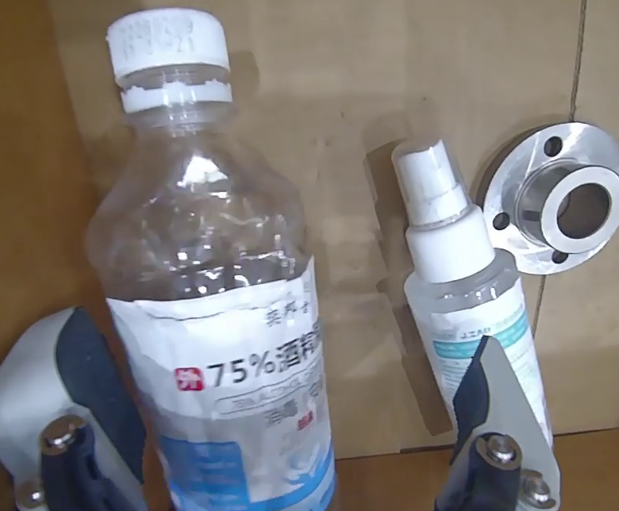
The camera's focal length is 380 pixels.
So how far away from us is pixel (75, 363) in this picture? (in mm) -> 92 mm
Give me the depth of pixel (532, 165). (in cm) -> 15.4 cm
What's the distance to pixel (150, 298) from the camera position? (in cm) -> 9.7 cm
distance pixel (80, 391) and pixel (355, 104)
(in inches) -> 5.2 in
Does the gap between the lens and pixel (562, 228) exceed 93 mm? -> Yes
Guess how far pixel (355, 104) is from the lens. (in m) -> 0.150 m
